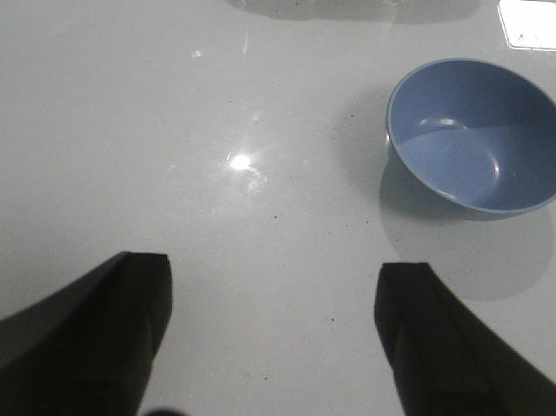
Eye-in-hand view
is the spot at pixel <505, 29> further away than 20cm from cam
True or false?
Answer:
True
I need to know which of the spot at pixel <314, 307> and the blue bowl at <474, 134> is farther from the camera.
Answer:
The more distant is the blue bowl at <474, 134>.
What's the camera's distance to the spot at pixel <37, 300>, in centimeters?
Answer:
Looks like 29.8cm.
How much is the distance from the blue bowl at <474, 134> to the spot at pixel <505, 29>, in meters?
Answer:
Just about 0.150m.
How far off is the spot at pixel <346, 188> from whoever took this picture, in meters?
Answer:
That's 0.345m.
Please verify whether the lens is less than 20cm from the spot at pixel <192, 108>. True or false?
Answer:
False
